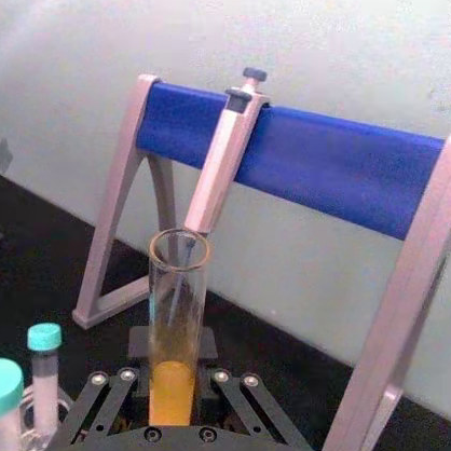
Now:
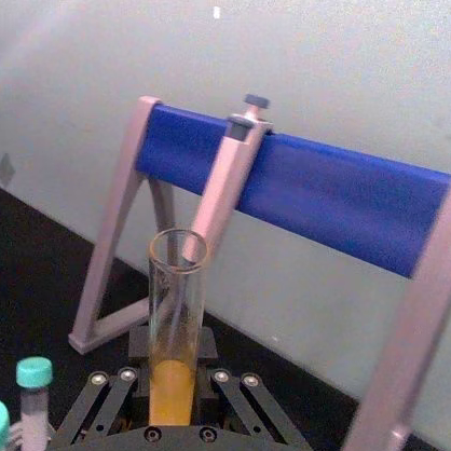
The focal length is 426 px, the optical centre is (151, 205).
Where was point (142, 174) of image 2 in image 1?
[142, 151]
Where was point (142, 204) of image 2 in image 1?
[142, 182]
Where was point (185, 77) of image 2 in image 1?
[182, 55]
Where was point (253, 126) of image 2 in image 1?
[251, 99]
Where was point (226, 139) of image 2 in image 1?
[224, 112]
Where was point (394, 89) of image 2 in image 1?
[388, 61]
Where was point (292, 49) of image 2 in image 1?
[288, 24]
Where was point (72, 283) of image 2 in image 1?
[74, 262]
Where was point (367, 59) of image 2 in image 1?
[361, 33]
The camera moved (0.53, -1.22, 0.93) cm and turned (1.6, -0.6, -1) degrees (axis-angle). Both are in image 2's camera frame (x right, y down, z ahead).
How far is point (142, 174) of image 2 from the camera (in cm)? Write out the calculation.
Match in image 1: (142, 151)
Lens distortion: small
Without the rotation = (142, 151) rotated by (-1.6, 0.6, 1) degrees = (147, 163)
Parallax in y = 163 - 174 = -11 px
Pixels from centre = 163 - 205 = -42 px
Depth = (focal length * move down - pixels from centre * move ahead) / parallax = (426 * (-1.22) - (-42) * 0.93) / (-11) = (-519.72 - (-39.06)) / (-11) = -480.66 / (-11) = 43.7 cm
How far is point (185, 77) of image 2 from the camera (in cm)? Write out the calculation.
Match in image 1: (182, 55)
Lens distortion: small
Without the rotation = (182, 55) rotated by (-1.6, 0.6, 1) degrees = (189, 69)
Parallax in y = 69 - 77 = -8 px, too small to triangulate
Depth by eye ~ 50.7 cm
